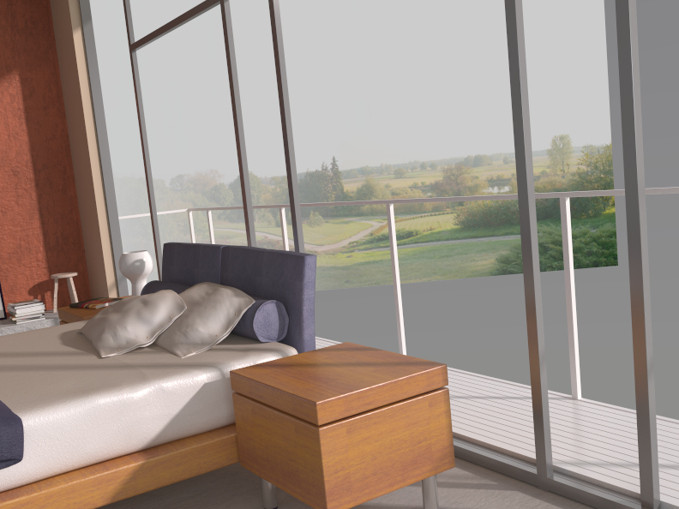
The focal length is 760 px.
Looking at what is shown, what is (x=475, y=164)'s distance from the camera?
2306 centimetres

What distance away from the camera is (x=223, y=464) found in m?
2.96

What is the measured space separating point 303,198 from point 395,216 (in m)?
2.90

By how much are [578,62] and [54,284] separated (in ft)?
63.0

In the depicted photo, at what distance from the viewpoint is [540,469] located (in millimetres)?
2909

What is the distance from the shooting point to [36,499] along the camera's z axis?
257 centimetres

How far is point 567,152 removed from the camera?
2279 centimetres

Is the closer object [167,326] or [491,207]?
[167,326]

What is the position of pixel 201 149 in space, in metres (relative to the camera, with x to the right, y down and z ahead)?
(-4.30, -3.28, 23.75)

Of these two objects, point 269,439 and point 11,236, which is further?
point 11,236

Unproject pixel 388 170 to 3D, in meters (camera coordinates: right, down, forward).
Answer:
(1.50, -2.58, 23.31)

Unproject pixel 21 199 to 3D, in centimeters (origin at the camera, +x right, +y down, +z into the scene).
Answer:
(-293, -51, 696)

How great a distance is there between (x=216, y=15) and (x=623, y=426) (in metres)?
22.1

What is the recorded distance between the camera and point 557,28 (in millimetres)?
22408

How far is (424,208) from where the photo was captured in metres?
23.3

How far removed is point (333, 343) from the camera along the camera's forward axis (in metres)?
5.45

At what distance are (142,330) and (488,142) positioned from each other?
2050 centimetres

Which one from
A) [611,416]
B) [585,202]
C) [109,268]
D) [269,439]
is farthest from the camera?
[585,202]

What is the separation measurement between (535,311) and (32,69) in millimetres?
5793

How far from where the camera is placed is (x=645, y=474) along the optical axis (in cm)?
257

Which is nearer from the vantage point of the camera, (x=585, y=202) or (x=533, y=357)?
(x=533, y=357)

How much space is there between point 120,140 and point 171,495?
22.2 m

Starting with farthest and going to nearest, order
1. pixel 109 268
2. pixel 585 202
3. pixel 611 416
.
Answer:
pixel 585 202
pixel 109 268
pixel 611 416
